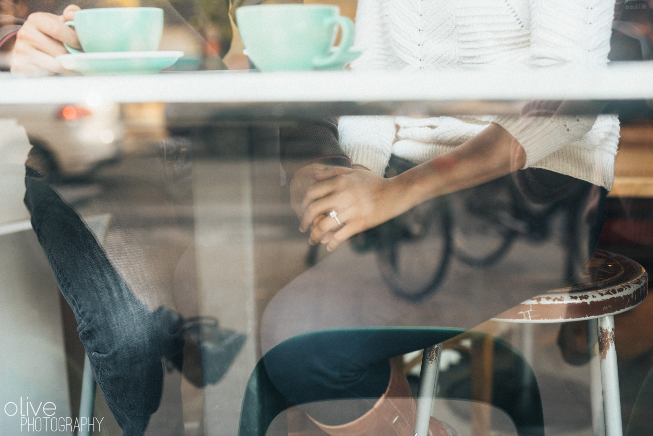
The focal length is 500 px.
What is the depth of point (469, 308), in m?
0.820
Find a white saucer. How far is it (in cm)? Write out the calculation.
Pixel: (119, 62)
Endpoints: (62, 64), (182, 55)
Span in pixels = √((182 - 62)² + (64 - 55)²) = 120 px
Physical span ≈ 15.3 cm
Distance = focal length · physical span / span in pixels = 500 · 15.3 / 120 = 63.8 cm
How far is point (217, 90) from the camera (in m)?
0.559
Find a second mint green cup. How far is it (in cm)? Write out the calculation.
Pixel: (294, 36)
Endpoints: (238, 29), (352, 40)
Span in pixels = √((352 - 238)² + (40 - 29)²) = 115 px
Physical span ≈ 13.6 cm
Distance = focal length · physical span / span in pixels = 500 · 13.6 / 115 = 59.1 cm
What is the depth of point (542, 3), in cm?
78.9
